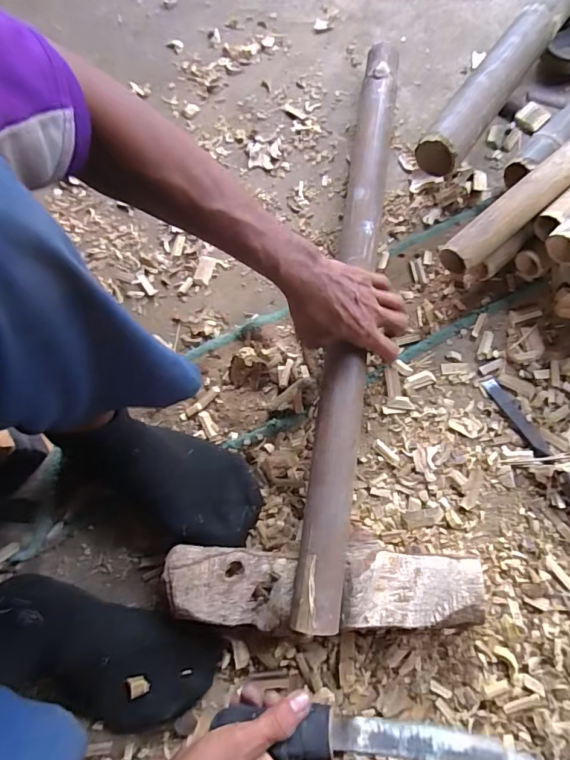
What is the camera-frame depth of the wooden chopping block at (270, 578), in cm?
48.0
